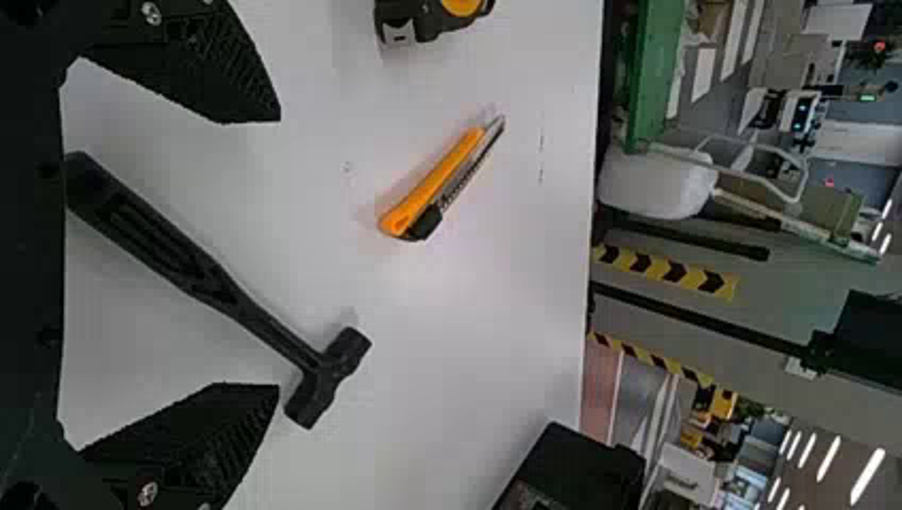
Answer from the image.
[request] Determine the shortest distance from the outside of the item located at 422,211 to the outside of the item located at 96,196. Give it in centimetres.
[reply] 6.8 centimeters
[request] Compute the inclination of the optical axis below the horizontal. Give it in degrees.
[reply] 36 deg
